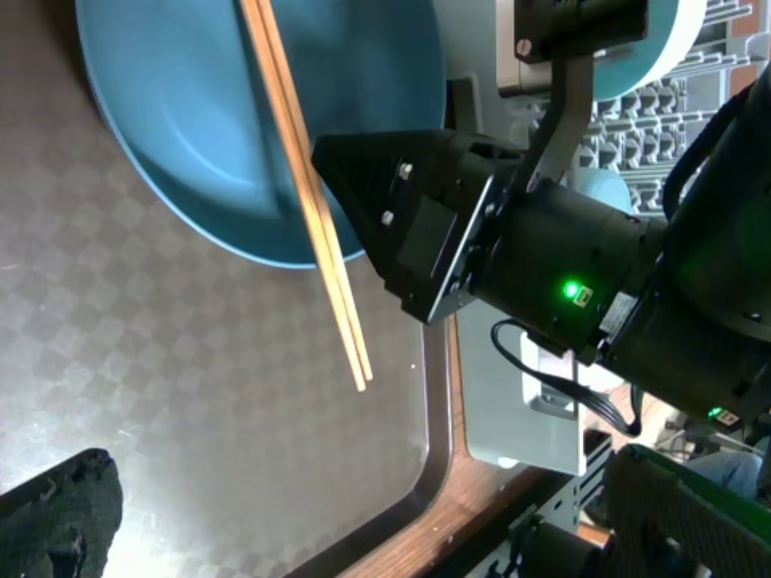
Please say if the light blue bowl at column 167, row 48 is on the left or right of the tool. left
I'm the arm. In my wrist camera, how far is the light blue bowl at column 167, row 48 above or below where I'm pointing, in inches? 2.6 up
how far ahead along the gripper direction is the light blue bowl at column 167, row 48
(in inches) 8.0
